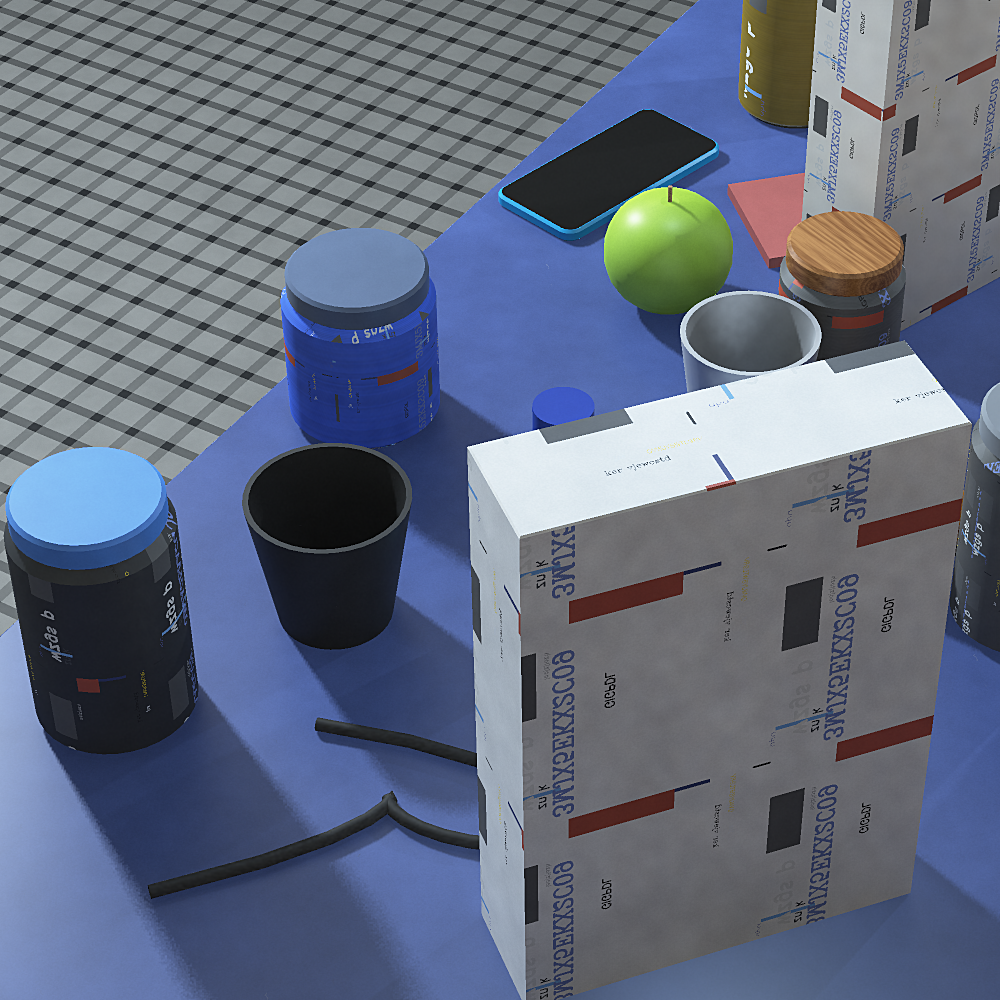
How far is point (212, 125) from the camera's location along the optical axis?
2.980 meters

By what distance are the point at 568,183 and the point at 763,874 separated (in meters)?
0.610

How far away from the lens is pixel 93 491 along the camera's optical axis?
1.212 metres

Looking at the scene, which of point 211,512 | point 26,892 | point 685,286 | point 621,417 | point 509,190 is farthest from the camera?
point 509,190

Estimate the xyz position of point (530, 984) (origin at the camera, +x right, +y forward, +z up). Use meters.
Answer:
(0.013, 1.140, -0.212)

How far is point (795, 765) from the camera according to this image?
111.0cm

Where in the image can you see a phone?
[607, 173]

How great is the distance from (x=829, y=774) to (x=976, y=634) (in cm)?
22.1

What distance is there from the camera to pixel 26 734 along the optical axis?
4.215 ft

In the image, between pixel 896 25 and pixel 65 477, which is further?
pixel 896 25

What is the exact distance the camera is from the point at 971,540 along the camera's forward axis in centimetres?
128.6

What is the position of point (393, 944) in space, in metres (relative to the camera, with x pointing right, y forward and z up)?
(-0.048, 1.180, -0.202)

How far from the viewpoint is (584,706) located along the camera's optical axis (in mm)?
1039

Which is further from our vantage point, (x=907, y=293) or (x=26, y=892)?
(x=907, y=293)

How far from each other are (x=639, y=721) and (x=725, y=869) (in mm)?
116

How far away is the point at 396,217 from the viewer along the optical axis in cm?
283.3

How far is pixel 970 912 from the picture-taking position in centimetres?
118.9

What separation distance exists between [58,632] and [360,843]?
17.3cm
